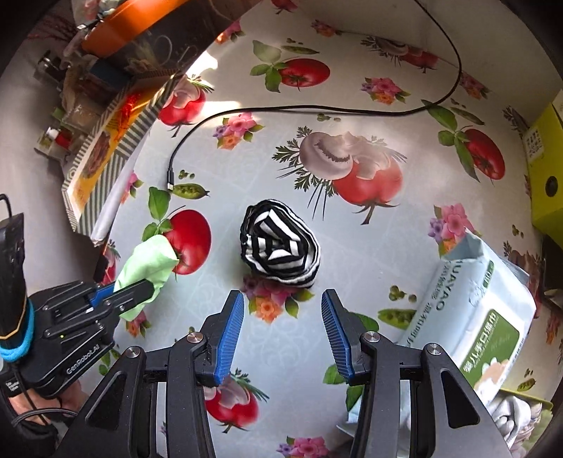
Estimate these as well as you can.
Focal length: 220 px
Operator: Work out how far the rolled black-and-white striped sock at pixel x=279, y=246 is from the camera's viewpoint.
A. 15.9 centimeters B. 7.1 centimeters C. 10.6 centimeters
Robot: A. 15.9 centimeters
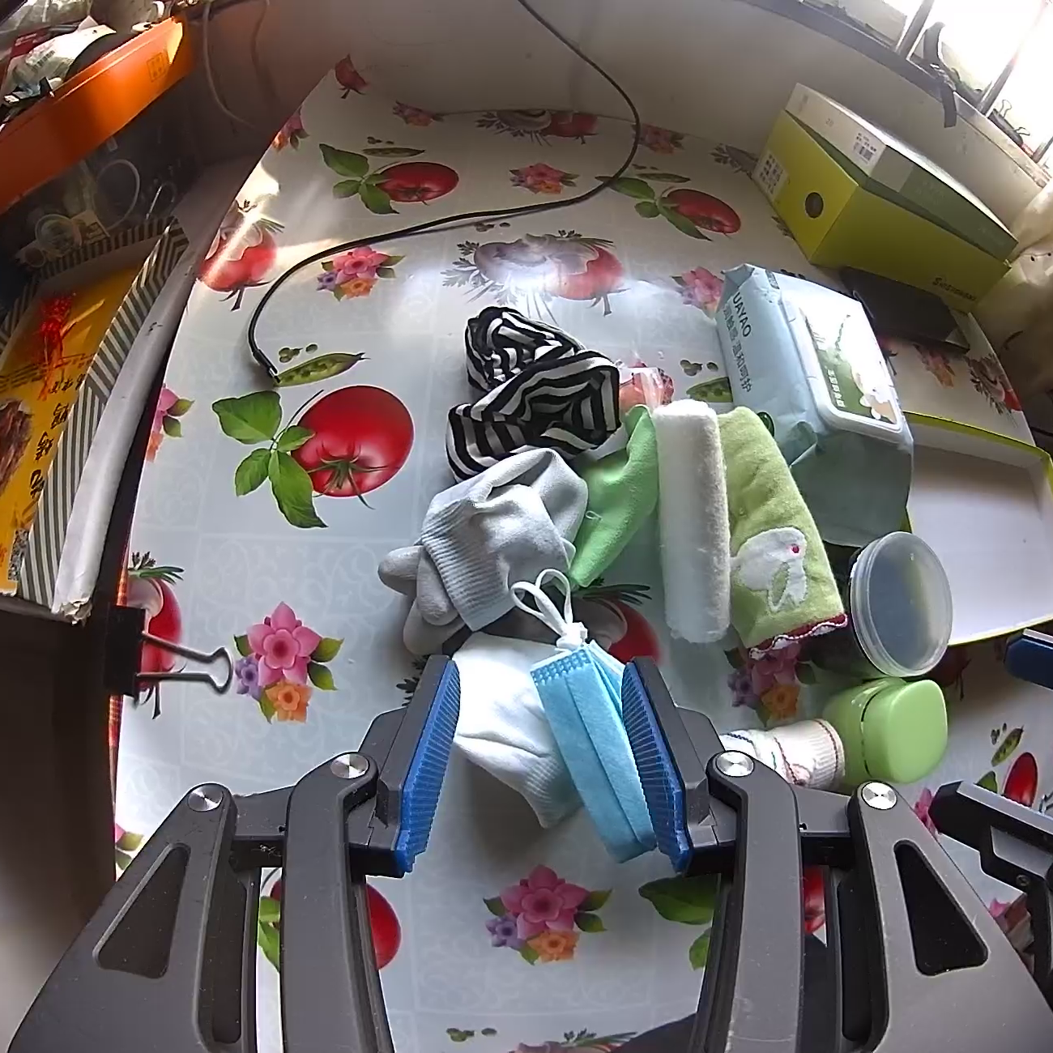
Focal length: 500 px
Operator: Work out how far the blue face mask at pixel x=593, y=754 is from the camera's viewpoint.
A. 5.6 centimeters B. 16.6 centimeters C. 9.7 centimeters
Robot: B. 16.6 centimeters
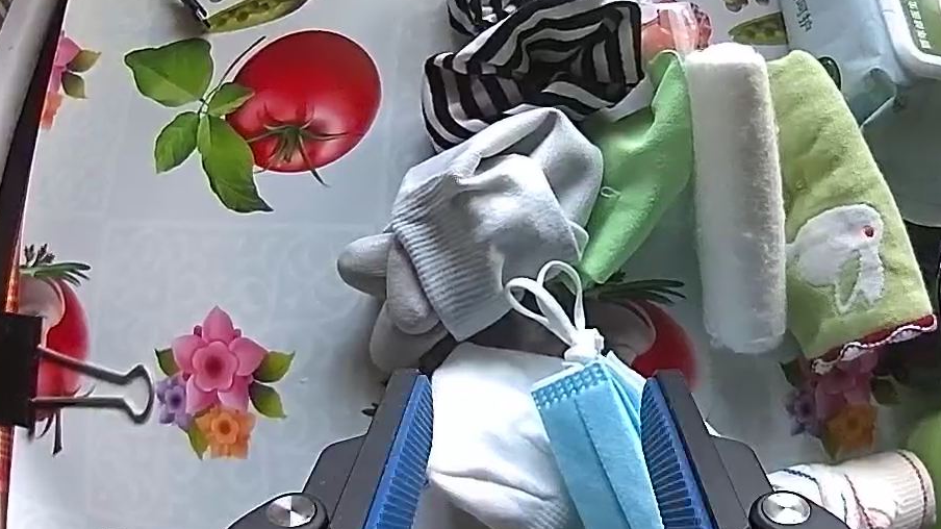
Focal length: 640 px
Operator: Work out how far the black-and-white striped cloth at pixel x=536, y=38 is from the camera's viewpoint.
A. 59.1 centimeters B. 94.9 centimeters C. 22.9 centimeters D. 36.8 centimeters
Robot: C. 22.9 centimeters
